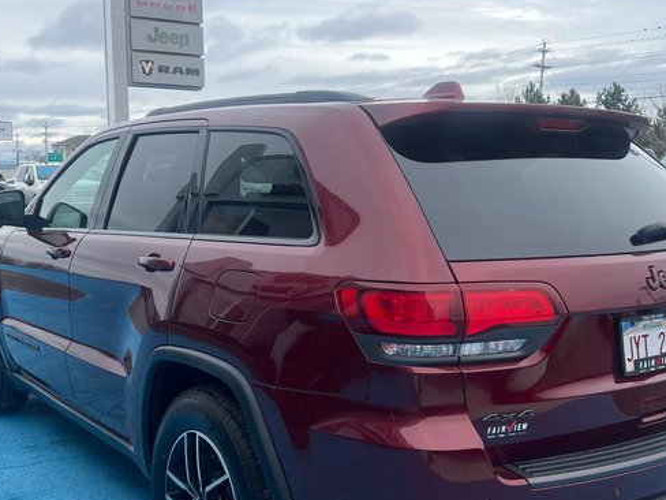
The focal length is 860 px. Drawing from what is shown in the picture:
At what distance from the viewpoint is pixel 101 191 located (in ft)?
13.0

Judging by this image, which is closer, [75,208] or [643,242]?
[643,242]

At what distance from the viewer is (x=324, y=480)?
241cm

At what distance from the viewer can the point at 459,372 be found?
89.2 inches

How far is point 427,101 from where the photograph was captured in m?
2.65

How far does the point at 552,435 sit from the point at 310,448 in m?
0.67

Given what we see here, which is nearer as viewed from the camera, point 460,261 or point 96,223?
point 460,261

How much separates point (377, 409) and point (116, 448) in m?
1.75

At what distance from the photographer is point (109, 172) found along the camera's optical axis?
398 centimetres

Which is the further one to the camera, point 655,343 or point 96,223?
point 96,223

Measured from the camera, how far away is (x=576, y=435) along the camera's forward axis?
2473mm

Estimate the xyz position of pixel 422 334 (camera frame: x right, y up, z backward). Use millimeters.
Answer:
(234, -220, -2265)

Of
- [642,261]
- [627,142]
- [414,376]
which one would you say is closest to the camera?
[414,376]

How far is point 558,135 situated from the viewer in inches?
114

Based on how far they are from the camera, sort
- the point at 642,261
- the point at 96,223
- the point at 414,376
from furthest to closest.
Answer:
the point at 96,223 > the point at 642,261 > the point at 414,376

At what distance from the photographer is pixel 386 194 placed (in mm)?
2471

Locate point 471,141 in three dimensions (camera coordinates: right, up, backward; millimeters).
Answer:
(430, 337, -2700)

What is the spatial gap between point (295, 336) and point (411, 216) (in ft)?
1.55

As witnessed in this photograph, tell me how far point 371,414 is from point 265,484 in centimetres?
52

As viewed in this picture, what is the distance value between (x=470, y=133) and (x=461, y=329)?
72 centimetres

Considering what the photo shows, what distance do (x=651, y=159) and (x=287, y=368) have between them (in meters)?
1.75

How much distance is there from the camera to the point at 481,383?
2.28 m

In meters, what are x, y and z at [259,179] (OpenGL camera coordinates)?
(-0.25, 0.24, -2.93)
